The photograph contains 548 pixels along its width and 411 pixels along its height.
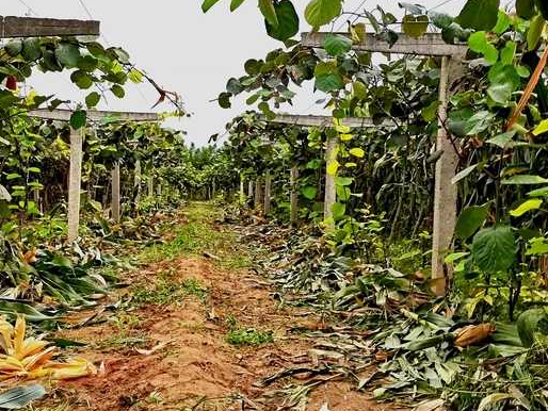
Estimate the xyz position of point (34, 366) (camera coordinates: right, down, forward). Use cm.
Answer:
(-143, 96, 319)

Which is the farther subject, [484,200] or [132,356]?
[484,200]

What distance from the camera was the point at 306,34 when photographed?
3.59 m

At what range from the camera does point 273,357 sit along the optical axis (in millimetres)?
3778

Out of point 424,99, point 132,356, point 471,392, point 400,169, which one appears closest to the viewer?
point 471,392

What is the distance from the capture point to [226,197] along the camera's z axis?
28.2 m

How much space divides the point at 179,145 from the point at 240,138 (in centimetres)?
554

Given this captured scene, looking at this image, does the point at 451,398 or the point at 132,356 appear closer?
the point at 451,398

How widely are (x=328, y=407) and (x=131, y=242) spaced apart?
682 centimetres

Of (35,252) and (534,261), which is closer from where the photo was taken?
(534,261)

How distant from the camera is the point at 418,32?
2.41 metres

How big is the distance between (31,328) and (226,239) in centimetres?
789

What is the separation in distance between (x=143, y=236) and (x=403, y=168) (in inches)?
201

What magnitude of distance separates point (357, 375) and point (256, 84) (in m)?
1.87

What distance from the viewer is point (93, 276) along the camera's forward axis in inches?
221

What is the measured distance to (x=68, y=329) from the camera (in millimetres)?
4190

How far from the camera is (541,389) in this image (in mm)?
2588

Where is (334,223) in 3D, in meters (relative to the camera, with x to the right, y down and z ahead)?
(0.70, 0.22, 6.81)

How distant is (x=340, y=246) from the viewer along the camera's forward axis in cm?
657

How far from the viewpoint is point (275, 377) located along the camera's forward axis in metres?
3.35

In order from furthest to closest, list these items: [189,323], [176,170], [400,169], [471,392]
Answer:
[176,170] > [400,169] > [189,323] > [471,392]

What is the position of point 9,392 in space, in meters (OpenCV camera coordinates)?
(-1.31, 0.93, 2.64)

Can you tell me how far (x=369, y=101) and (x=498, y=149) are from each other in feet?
4.90
